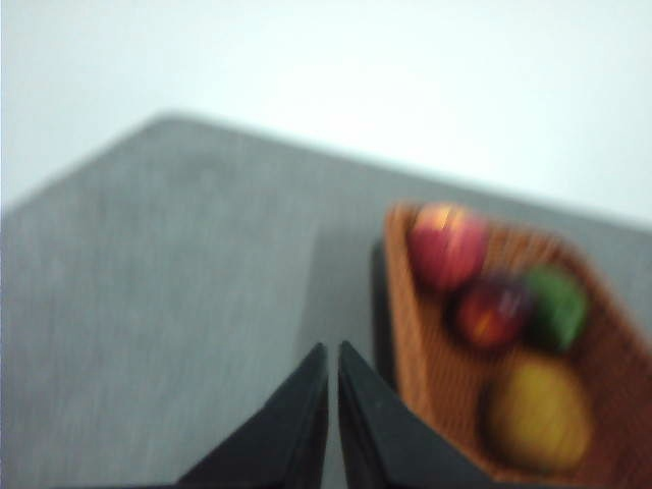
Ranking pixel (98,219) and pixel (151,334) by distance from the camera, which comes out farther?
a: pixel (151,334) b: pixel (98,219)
b
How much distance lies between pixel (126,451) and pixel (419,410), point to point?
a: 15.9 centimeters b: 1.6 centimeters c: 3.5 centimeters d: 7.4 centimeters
a
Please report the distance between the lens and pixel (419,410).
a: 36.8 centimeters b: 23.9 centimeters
b
